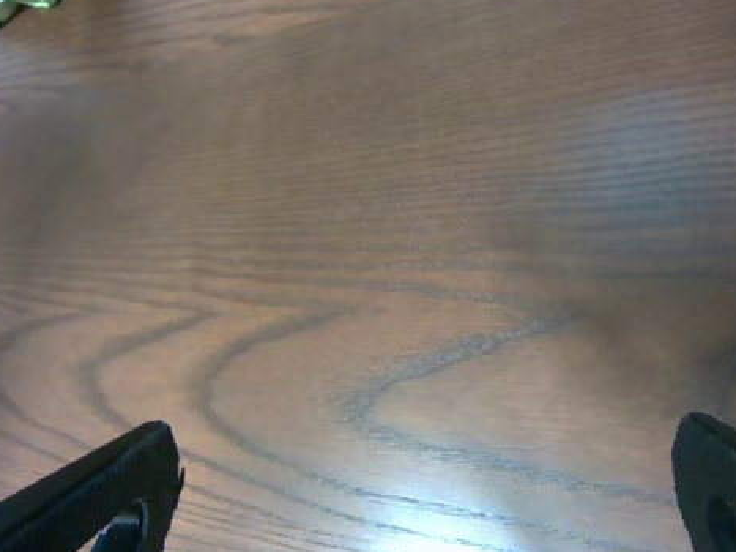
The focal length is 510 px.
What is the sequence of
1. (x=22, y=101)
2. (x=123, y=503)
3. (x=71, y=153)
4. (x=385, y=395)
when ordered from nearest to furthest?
1. (x=123, y=503)
2. (x=385, y=395)
3. (x=71, y=153)
4. (x=22, y=101)

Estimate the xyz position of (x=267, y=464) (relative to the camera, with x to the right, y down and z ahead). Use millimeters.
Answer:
(-48, 91, 252)

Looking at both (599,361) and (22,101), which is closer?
(599,361)

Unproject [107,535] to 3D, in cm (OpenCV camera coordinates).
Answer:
(-4.4, 4.4, 9.1)

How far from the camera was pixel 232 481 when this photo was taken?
0.260 m

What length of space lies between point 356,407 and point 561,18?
205mm

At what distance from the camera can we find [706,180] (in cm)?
18.3

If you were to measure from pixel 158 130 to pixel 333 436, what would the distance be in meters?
0.247

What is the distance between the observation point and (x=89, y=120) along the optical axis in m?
0.406

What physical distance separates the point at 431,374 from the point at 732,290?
12.0 cm

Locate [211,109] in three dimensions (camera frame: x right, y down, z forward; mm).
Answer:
(-99, -107, 338)

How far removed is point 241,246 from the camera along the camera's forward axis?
0.295 m

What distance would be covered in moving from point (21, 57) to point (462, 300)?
1.608 feet

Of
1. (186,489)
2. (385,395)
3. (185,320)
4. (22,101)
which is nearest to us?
(385,395)

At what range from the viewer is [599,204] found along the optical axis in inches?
7.93

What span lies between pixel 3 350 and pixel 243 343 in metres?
0.220

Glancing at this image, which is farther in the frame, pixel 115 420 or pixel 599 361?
pixel 115 420

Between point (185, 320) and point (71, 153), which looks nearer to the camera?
point (185, 320)

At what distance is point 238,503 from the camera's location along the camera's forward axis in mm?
255

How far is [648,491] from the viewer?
170 mm

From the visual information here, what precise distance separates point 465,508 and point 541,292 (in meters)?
0.092

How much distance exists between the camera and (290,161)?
0.292m

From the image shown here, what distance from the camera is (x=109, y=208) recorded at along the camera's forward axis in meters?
0.365
